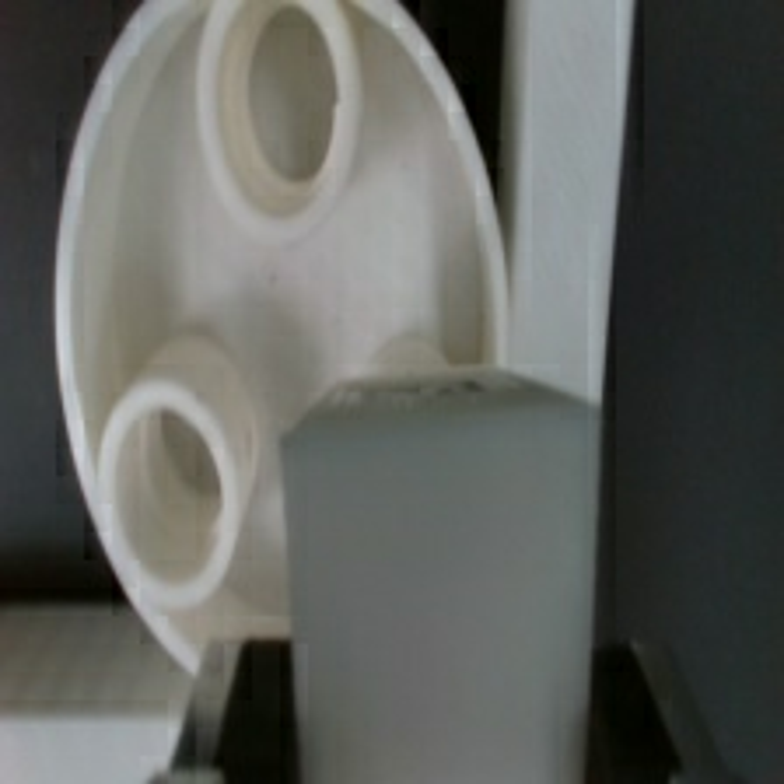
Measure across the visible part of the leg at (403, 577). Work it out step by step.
Physical size ≈ 3.9 cm
Edge pixels: (292, 577), (593, 577)
Size in pixels = 593 − 292 = 301 px
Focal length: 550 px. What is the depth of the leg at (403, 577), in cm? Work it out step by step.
Distance from the camera = focal length × physical size ÷ size in pixels = 550 × 3.9 ÷ 301 = 7.1 cm
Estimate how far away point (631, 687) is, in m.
0.080
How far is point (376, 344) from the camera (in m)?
0.146
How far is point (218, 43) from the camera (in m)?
0.114
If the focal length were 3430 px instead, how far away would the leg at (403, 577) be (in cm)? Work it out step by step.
Distance from the camera = focal length × physical size ÷ size in pixels = 3430 × 3.9 ÷ 301 = 44.4 cm
